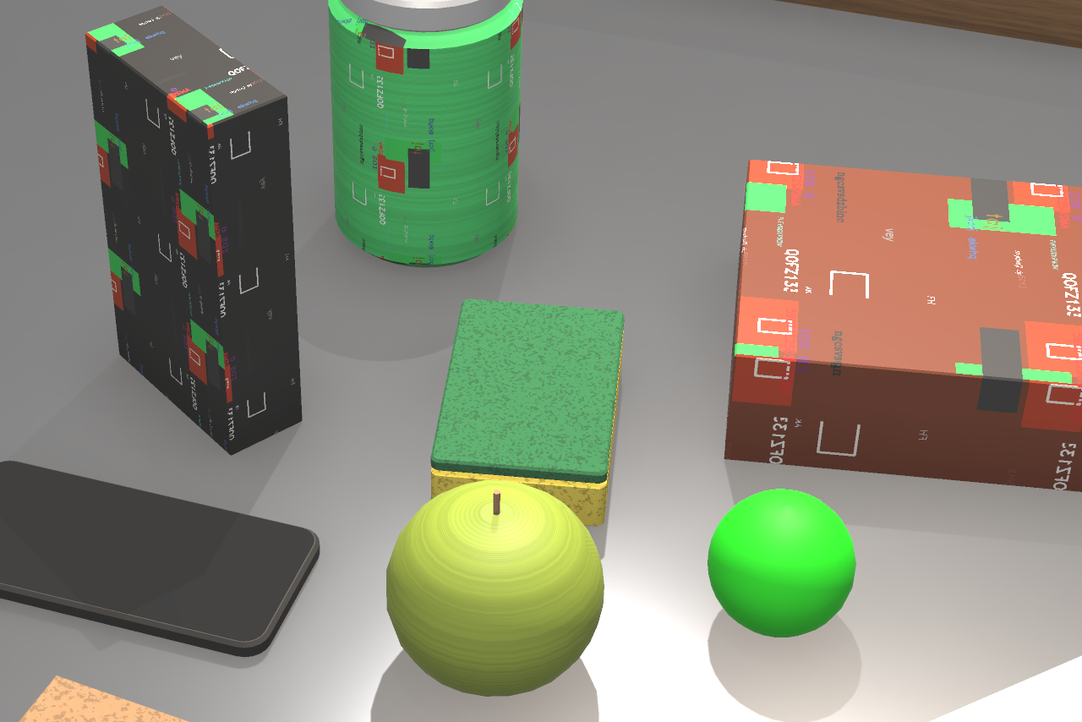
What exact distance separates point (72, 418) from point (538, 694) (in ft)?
0.83

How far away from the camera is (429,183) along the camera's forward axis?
1061mm

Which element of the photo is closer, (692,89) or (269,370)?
(269,370)

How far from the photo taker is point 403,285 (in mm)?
1087

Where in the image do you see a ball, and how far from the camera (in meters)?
(781, 563), 0.878 meters

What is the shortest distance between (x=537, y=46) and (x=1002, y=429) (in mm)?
398

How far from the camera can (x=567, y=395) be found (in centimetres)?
97.9

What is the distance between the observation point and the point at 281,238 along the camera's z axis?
943mm

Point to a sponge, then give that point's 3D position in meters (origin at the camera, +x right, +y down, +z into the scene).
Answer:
(532, 402), at (-0.004, 0.017, 0.975)

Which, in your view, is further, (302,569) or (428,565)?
(302,569)

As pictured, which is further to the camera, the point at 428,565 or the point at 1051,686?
the point at 428,565

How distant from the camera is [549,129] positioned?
1193 mm

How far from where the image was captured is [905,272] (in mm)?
1008

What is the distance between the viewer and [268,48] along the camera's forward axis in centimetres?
124.7

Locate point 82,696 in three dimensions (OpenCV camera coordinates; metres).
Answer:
(-0.159, 0.116, 0.818)

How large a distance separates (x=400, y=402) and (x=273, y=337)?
2.99 inches

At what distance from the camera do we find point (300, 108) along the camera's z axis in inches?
47.33

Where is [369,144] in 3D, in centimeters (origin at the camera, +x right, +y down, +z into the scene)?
(-7.7, -9.7, 105.7)

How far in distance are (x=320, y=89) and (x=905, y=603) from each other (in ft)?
1.48
